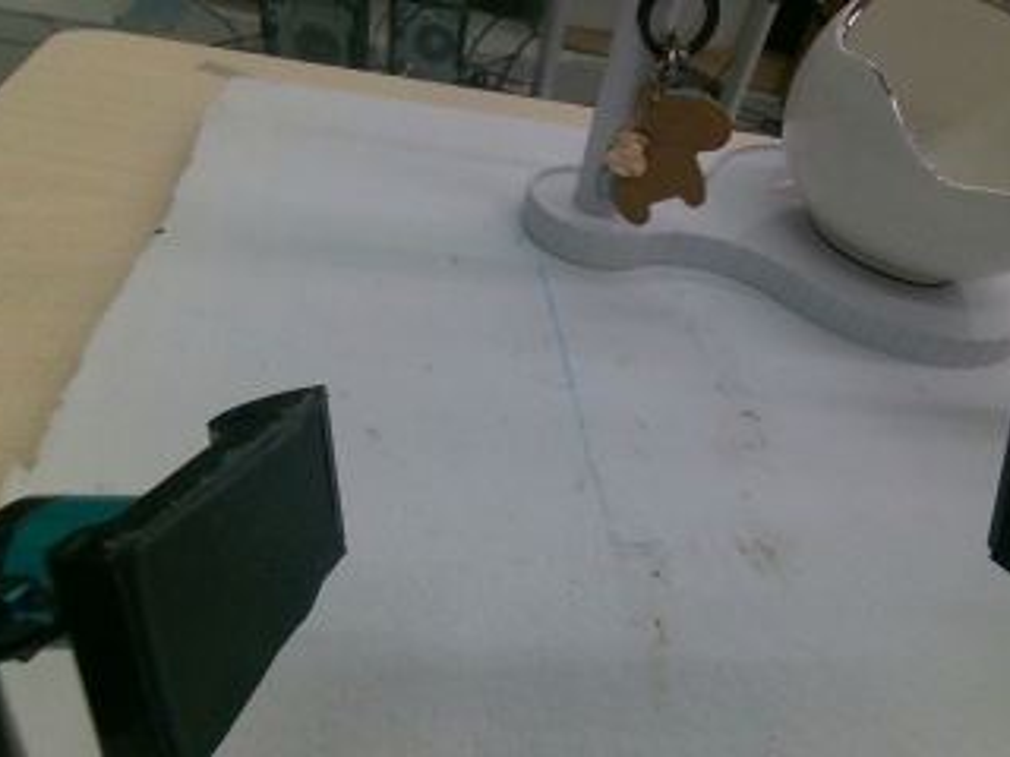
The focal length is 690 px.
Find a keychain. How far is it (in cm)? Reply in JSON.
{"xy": [677, 130], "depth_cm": 24.1}
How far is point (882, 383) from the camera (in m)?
0.267
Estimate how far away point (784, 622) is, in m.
0.179
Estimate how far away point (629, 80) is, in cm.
24.1
